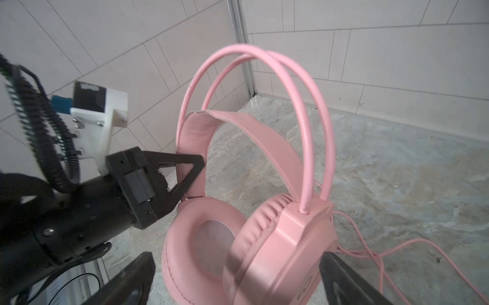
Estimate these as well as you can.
**lateral offset of the pink headset seen at <264, 238> from the gripper fingers? Measure in centimetres.**
1.9cm to the right

**How far does the hand need to go straight ahead to be even with the pink headset seen at <264, 238>? Measure in centimetres.**
1.4cm

